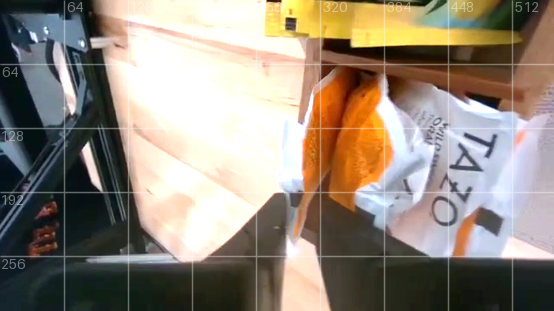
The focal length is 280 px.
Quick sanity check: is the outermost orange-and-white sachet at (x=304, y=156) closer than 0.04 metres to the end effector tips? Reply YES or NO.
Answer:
YES
